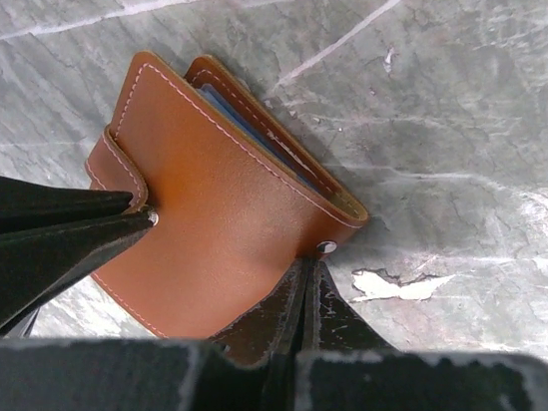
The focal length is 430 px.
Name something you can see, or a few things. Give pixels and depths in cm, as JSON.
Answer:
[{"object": "small metal stud", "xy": [326, 247], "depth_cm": 13.6}]

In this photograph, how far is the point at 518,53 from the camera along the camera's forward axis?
0.097 meters

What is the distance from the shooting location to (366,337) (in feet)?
0.260

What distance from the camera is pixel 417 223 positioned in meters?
0.130

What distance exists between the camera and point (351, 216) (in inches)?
5.19

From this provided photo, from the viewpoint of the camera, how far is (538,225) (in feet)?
0.372

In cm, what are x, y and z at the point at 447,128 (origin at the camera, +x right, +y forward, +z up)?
(4.7, 11.3, 2.1)

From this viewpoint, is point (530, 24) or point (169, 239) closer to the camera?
point (530, 24)

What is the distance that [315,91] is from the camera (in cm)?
12.5

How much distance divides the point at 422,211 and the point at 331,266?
4.1 centimetres

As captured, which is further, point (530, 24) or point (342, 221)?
point (342, 221)

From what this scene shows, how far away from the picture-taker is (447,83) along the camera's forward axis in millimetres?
108

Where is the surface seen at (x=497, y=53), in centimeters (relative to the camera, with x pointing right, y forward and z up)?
(5.4, 9.9, 3.7)

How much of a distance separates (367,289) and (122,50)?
0.378ft

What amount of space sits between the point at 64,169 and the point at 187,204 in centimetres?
7.3

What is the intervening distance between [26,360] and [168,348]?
1.1 cm

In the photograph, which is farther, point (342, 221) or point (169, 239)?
point (169, 239)

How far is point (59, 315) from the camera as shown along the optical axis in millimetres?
256
